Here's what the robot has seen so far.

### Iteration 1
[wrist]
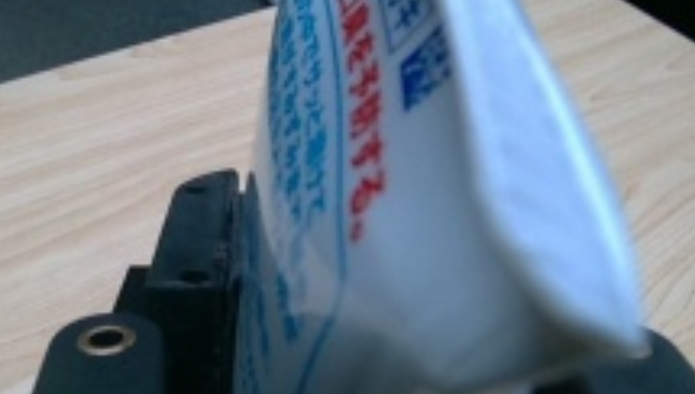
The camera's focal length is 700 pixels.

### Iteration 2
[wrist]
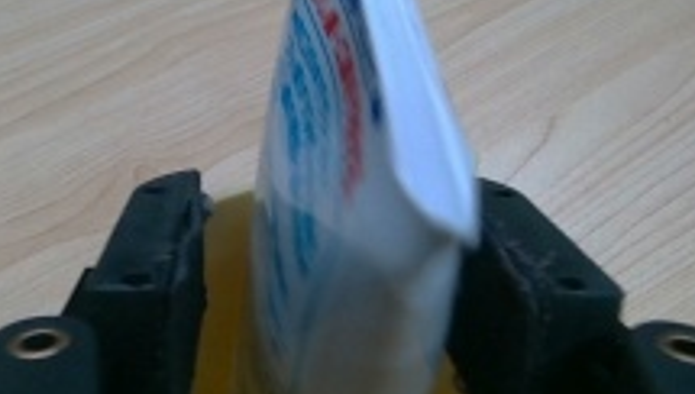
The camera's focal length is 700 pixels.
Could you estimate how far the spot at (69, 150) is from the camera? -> 24.8 centimeters.
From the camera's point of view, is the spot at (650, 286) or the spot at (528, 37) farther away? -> The spot at (528, 37).
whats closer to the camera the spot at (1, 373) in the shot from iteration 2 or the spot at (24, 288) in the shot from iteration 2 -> The spot at (1, 373) in the shot from iteration 2.
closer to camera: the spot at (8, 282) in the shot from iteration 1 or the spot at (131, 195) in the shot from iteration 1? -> The spot at (8, 282) in the shot from iteration 1.
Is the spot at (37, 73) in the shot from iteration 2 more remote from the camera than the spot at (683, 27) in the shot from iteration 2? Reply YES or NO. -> NO.
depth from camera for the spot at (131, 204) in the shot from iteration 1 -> 33.2 centimeters.
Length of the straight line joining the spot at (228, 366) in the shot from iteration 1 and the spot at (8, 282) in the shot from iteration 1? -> 24.6 centimeters.
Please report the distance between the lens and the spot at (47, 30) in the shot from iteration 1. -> 141.9 centimeters.
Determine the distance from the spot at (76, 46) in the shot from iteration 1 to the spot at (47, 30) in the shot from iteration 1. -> 8.9 centimeters.
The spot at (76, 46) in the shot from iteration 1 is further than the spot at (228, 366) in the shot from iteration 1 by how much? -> 131.2 centimeters.
